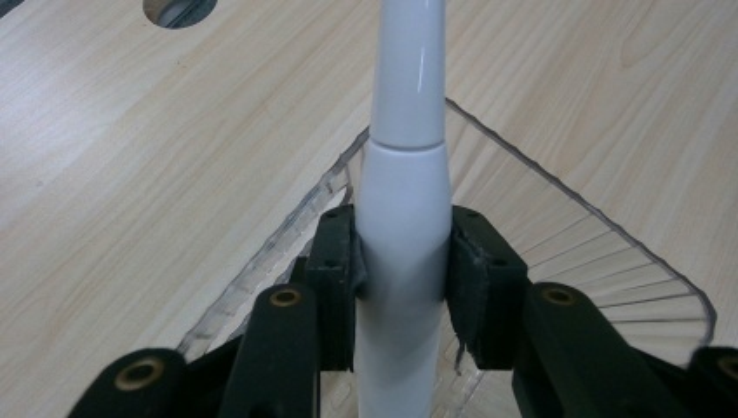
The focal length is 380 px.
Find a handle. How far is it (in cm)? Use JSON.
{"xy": [404, 175], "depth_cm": 8.0}
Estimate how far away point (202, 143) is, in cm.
21.6
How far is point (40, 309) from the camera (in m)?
0.187
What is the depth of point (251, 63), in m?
0.234
